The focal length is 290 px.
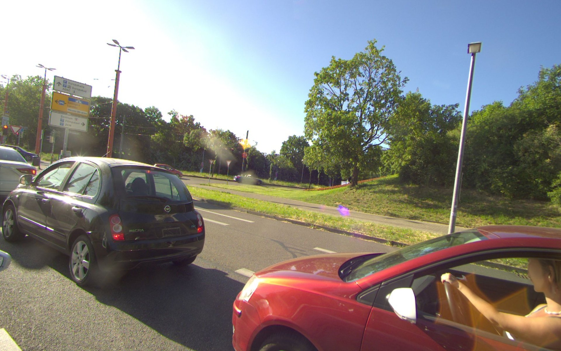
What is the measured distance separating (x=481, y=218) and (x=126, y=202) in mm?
16931

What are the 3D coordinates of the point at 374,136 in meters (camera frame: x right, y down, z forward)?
(7.60, -3.70, 23.70)

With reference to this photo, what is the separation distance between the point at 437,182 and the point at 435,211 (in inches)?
174

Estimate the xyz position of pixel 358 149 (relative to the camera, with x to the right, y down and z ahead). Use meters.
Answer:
(5.22, -2.22, 19.74)

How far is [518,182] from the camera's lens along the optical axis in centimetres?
1684

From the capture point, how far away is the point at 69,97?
20.0 m

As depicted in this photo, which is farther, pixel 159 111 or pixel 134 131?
pixel 159 111

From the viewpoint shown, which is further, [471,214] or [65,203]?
[471,214]

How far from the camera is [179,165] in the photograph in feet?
235

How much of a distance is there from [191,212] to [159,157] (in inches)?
2859

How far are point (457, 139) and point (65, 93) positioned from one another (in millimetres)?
27157

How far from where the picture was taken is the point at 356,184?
24.4m

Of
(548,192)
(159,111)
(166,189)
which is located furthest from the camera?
(159,111)

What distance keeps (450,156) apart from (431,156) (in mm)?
1271

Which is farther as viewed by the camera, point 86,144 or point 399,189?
point 86,144

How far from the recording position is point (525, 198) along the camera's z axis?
16.4 metres

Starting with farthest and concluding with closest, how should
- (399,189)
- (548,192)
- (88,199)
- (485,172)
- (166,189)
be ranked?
(399,189) → (485,172) → (548,192) → (166,189) → (88,199)

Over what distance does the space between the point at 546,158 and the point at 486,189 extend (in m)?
3.50

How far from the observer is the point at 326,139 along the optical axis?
839 inches

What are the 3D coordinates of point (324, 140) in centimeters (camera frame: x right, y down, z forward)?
(302, -294, 2051)

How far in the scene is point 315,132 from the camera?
25880 mm

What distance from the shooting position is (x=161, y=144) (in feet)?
235

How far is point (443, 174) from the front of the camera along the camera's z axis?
19749mm
